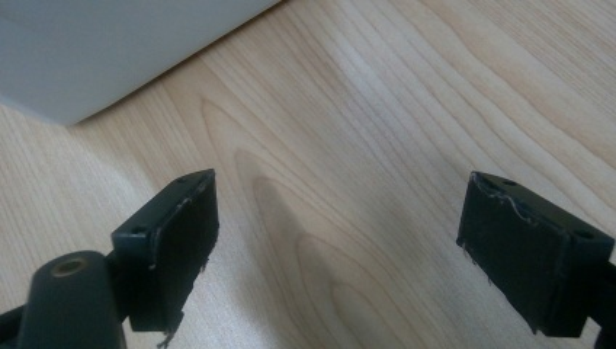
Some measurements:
Q1. Now find how far pixel <509, 298> is from the box at pixel <95, 50>.
A) 251 millimeters
B) 154 millimeters
A1. B) 154 millimeters

Q2. What depth would a depth sensor at the camera report for pixel <451, 287>?
A) 232 millimeters
B) 116 millimeters
A2. B) 116 millimeters

Q3. is the camera less than 90 millimeters away from pixel <54, 117>
A) Yes
B) No
A3. B) No

Q4. At what distance from the camera does pixel <160, 301> appear?
A) 66 millimeters
B) 33 millimeters
C) 131 millimeters
A4. A) 66 millimeters

Q5. How much more remote from the camera is pixel <529, 167> than pixel <47, 31>? In mm, please.
A5. 26 millimeters.

Q6. So how far away from us is the box at pixel <95, 50> in this picture?
A) 115 millimeters
B) 78 millimeters
A6. A) 115 millimeters

